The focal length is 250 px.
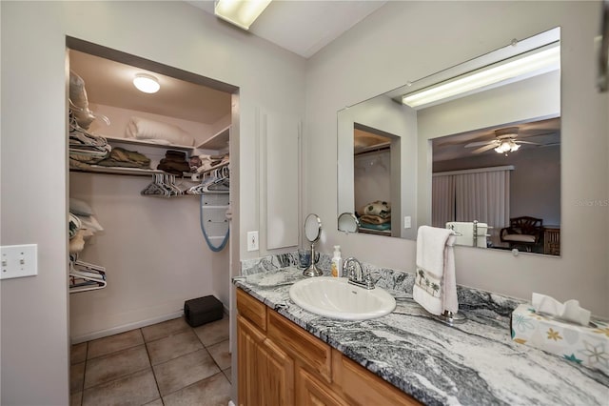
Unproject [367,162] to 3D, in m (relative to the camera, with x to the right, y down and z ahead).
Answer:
(0.39, -0.25, 1.51)

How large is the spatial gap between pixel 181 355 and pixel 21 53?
2274 mm

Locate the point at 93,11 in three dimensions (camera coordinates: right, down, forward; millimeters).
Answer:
(-961, -870, 1135)

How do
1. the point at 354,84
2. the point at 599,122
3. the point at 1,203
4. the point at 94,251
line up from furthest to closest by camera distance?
the point at 94,251 > the point at 354,84 > the point at 1,203 > the point at 599,122

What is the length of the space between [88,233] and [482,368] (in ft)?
7.92

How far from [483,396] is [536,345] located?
36 cm

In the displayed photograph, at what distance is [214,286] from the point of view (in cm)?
315

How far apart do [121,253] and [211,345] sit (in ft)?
4.44

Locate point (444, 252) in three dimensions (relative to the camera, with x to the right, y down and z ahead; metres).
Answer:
(0.56, 0.20, 1.00)

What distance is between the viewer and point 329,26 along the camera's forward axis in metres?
1.54

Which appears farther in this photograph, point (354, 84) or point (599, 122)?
point (354, 84)

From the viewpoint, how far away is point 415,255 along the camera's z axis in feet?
4.11

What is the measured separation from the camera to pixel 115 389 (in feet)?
5.87

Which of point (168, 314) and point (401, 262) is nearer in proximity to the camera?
point (401, 262)

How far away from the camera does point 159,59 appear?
1301 millimetres

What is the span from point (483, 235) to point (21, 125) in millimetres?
1915

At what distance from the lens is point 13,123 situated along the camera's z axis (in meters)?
0.97

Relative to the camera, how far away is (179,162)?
2.71 m

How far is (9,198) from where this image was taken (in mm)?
962

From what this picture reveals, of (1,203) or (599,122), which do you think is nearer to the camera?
(599,122)

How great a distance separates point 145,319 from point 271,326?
2.30m

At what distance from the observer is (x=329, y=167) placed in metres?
1.71

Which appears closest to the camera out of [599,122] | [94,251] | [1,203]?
[599,122]
